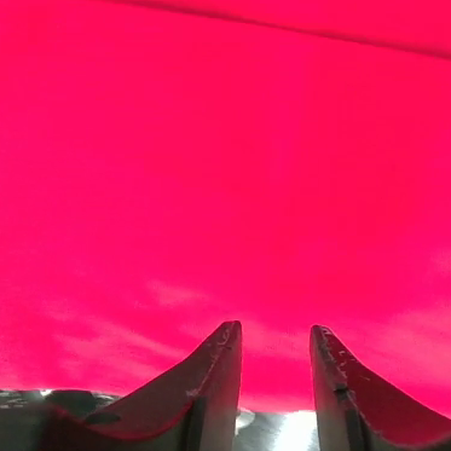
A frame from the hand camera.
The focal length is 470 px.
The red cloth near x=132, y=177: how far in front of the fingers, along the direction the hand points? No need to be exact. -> Close to 46 mm.
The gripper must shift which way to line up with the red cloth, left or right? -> Left for the red cloth.
